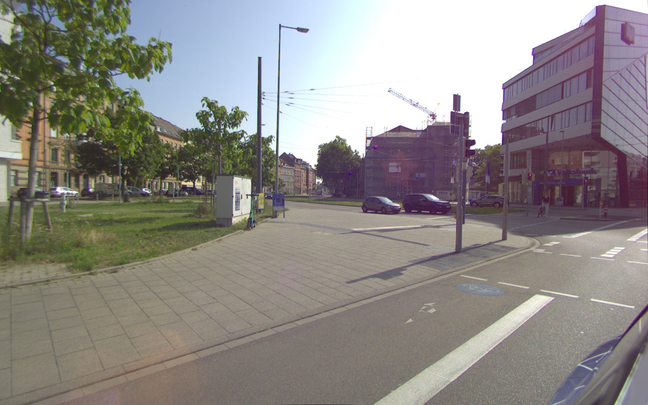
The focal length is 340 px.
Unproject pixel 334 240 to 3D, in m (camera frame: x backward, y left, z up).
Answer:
(-9.96, -0.45, -1.20)

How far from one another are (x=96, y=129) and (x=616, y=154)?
61845mm

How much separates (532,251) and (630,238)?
6.23 metres

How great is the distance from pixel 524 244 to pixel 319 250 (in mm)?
7260

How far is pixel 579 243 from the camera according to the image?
11498 mm

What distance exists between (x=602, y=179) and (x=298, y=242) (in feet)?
189

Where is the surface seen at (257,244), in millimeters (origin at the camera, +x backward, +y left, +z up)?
(-8713, 1610, -1138)

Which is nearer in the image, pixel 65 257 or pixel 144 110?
pixel 65 257

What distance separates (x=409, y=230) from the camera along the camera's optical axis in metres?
13.4

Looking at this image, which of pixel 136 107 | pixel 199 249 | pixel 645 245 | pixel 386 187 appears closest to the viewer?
pixel 136 107

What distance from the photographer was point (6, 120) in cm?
721

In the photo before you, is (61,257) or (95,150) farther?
(95,150)

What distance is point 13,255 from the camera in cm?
613

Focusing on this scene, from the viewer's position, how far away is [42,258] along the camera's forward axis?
20.1 feet

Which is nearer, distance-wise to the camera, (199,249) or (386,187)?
(199,249)

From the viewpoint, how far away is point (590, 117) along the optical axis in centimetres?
3871

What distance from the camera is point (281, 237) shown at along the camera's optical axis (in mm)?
10143

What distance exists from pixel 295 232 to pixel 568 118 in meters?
46.2

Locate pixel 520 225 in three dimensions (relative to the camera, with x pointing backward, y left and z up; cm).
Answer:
(-1798, -1079, -140)

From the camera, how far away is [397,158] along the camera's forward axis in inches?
2749

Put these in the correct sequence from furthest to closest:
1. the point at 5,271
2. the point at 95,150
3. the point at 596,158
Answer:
the point at 596,158, the point at 95,150, the point at 5,271

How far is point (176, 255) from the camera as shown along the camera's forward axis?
6860 mm

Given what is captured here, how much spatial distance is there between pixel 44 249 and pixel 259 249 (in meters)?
4.28
